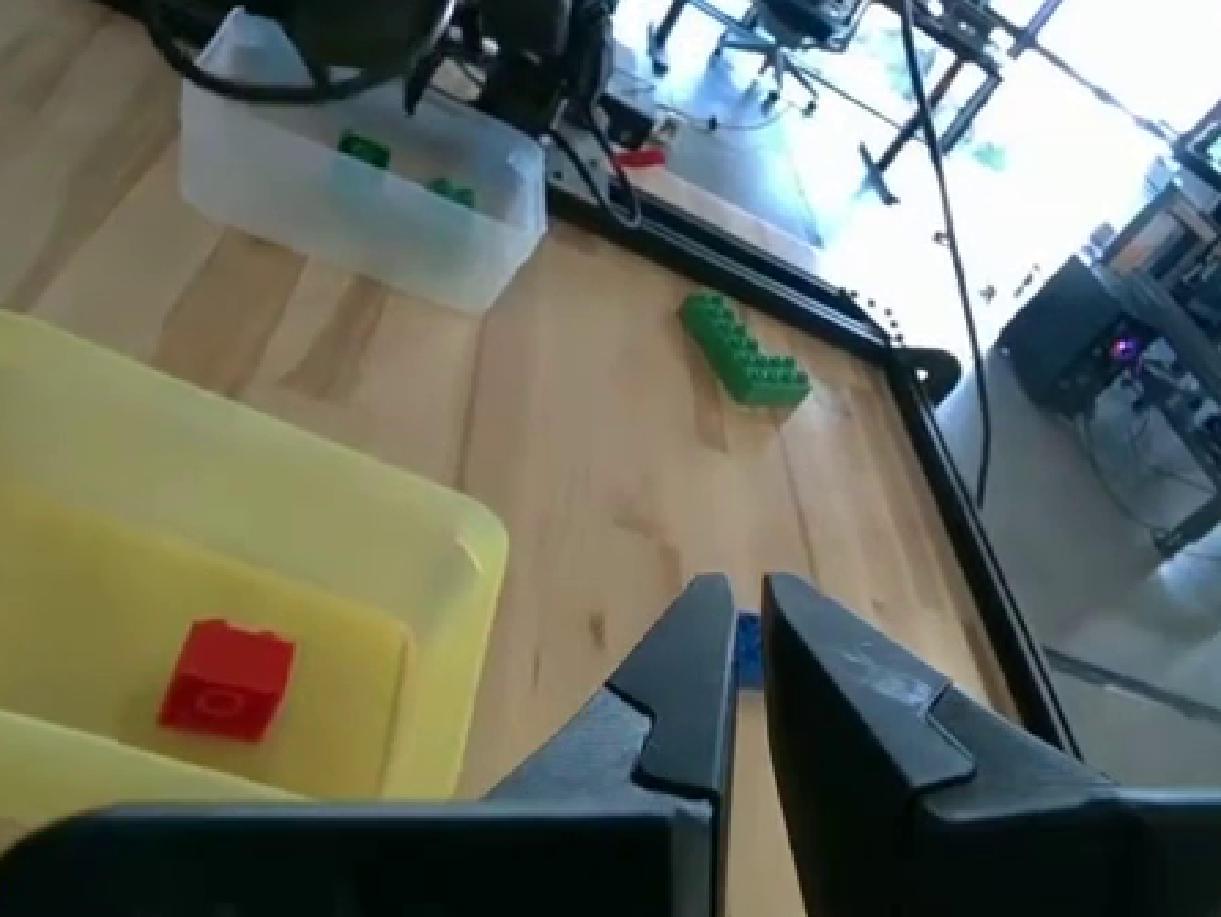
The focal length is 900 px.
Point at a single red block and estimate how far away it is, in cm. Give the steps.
Pixel: (225, 677)
Edges: (213, 735), (243, 627)
Apparent size = sqrt((243 - 213)^2 + (735 - 627)^2) = 112 px
Real size: about 3.5 cm
Distance from the camera = focal length * real size / apparent size = 900 * 3.5 / 112 = 28.1 cm
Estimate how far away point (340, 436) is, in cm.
40.2
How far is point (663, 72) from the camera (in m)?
3.772
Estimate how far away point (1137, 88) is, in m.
4.407
